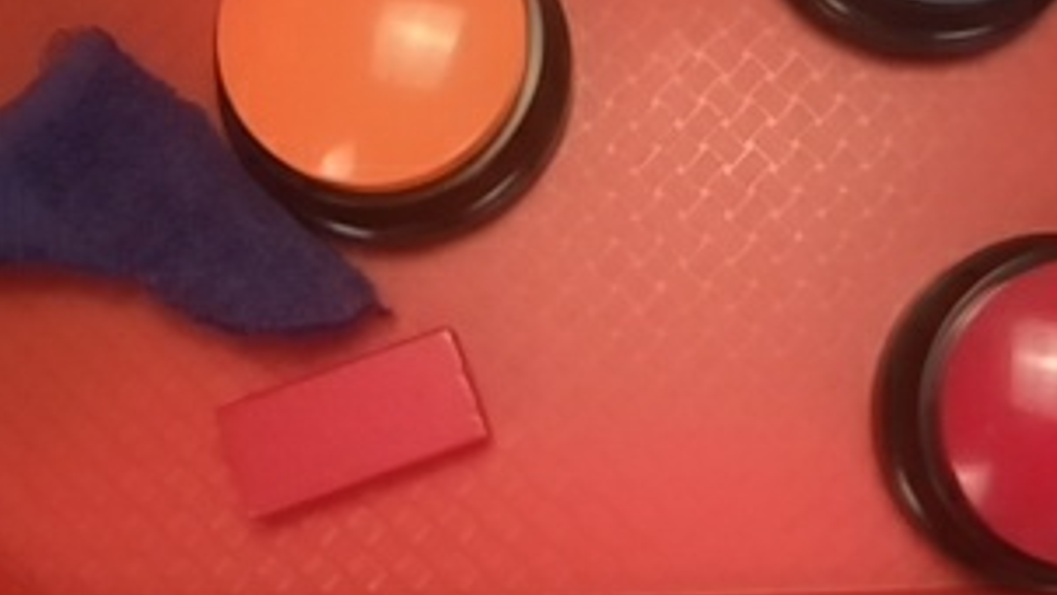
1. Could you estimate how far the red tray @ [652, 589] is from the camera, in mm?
290 millimetres.
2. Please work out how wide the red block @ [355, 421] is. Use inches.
1.2 inches.
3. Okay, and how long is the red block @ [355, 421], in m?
0.062 metres.
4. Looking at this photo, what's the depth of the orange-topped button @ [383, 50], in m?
0.257 metres.
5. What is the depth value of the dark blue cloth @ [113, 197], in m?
0.281 metres.
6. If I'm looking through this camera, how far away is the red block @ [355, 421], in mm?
283 millimetres.
